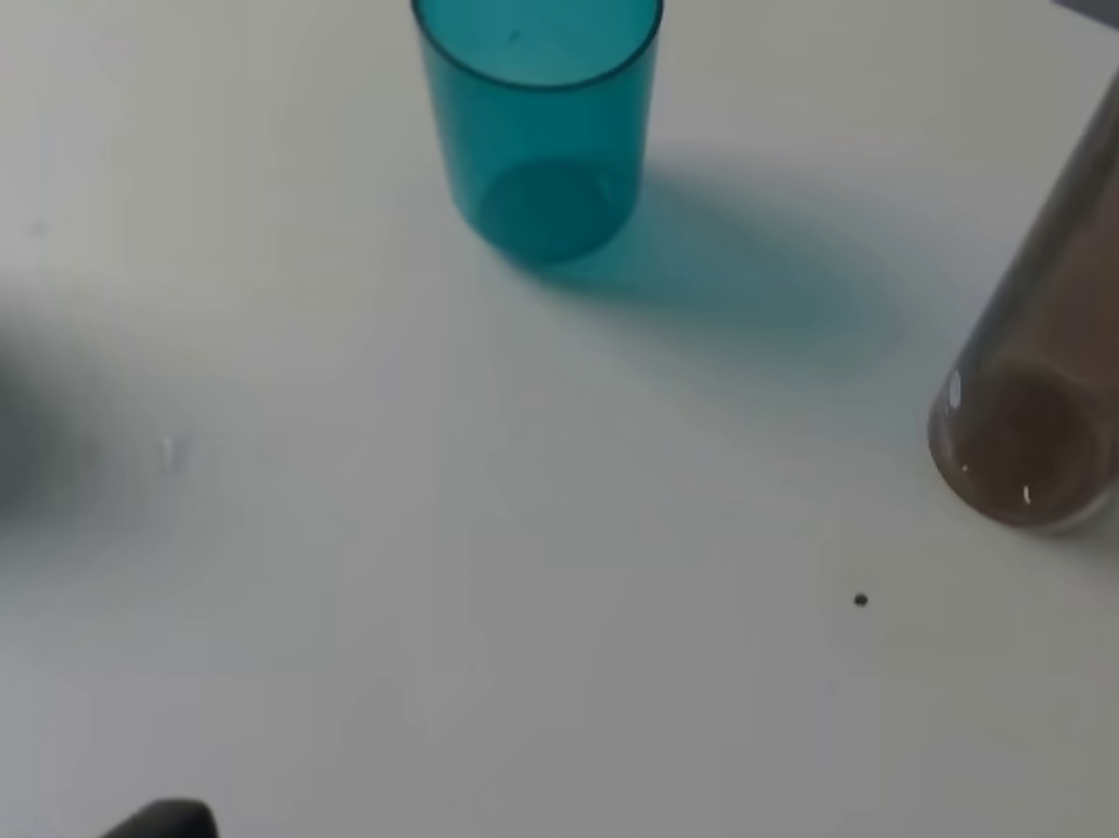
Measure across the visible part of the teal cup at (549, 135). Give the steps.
Physical size ≈ 6.3 cm
Opposite edges: (440, 135), (645, 135)
Apparent size = 645 − 440 = 205 px
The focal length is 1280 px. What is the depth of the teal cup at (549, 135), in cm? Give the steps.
Depth = focal length × physical size ÷ apparent size = 1280 × 6.3 ÷ 205 = 39.3 cm
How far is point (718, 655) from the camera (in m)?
0.397
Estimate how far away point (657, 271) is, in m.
0.450
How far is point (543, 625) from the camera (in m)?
0.395
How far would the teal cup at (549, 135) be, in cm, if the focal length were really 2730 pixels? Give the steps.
Depth = focal length × physical size ÷ apparent size = 2730 × 6.3 ÷ 205 = 83.9 cm
